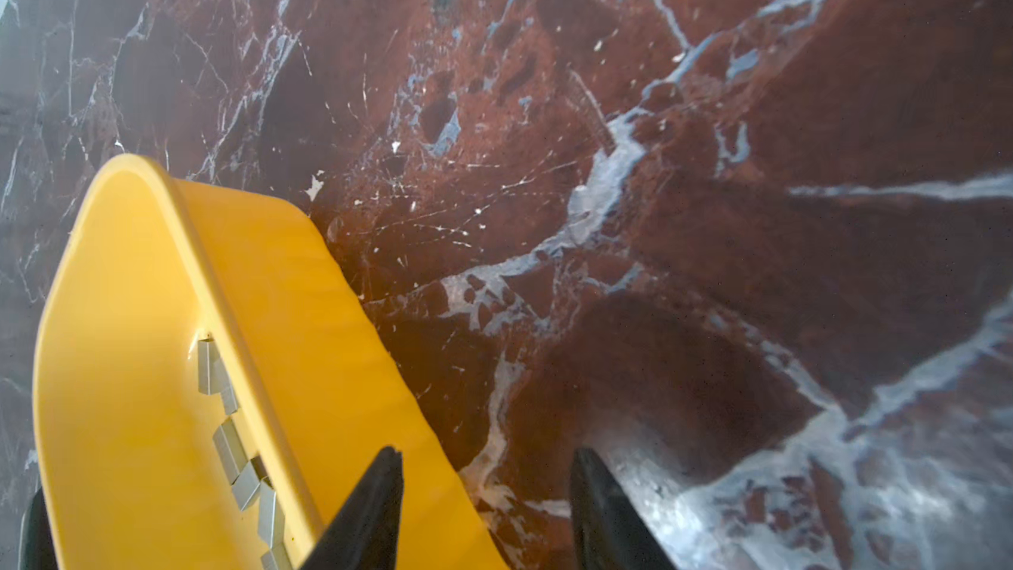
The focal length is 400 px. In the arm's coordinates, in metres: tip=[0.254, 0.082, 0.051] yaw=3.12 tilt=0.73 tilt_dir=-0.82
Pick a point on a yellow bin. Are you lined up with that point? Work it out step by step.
Yellow bin: at (120, 345)
Going straight down, the gripper lands at: (545, 406)
Offset right in the picture ≈ -0.197 m
Offset up in the picture ≈ 0.006 m
Picture right, in the arm's axes = (cos(yaw), sin(yaw)) = (cos(3.12), sin(3.12)) = (-1.000, 0.022)
Picture up, in the arm's axes = (-sin(yaw), cos(yaw)) = (-0.022, -1.000)
Move = offset right * picture right + offset up * picture up = -0.197 * (-1.000, 0.022) + 0.006 * (-0.022, -1.000) = (0.197, -0.010) m
Target = tip + move = (0.254, 0.082) + (0.197, -0.010) = (0.451, 0.072) m
Length of the move = sqrt(0.197^2 + (-0.010)^2) = 0.197 m
Lined up (within 0.02 m)? 0.197 >= 0.02, so no
